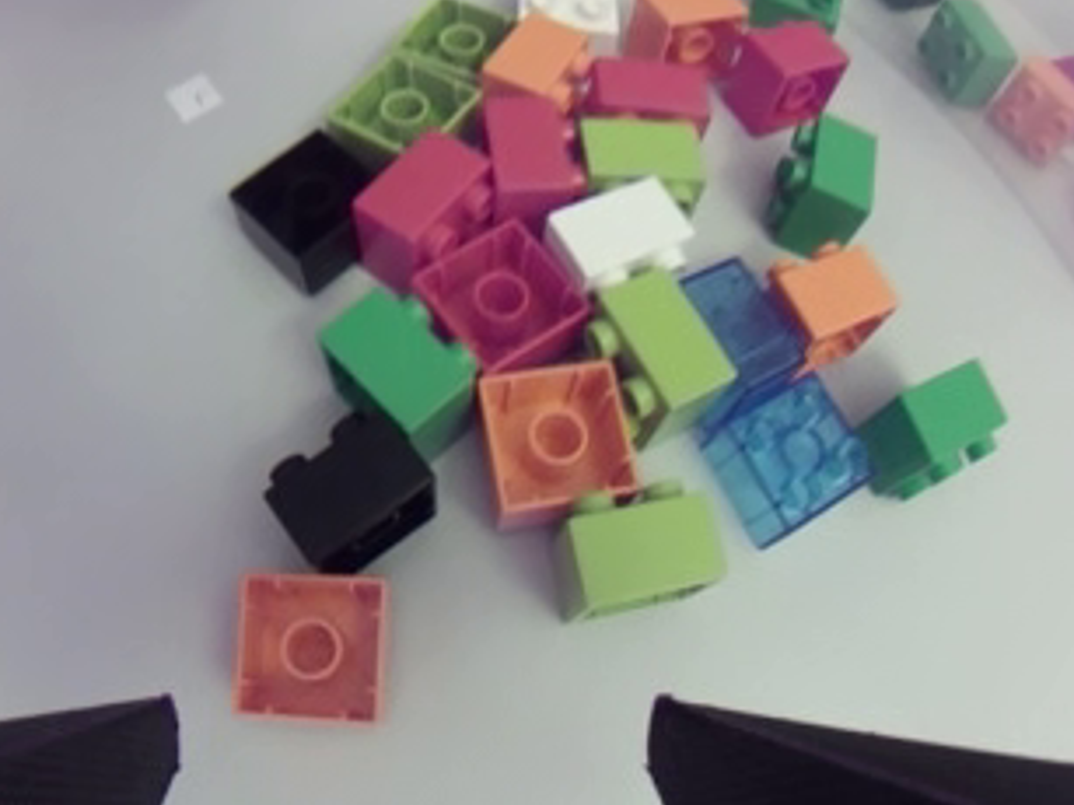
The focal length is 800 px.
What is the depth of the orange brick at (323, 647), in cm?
17.4
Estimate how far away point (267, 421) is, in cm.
20.1
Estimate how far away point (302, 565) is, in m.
0.192
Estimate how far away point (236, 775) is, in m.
0.180
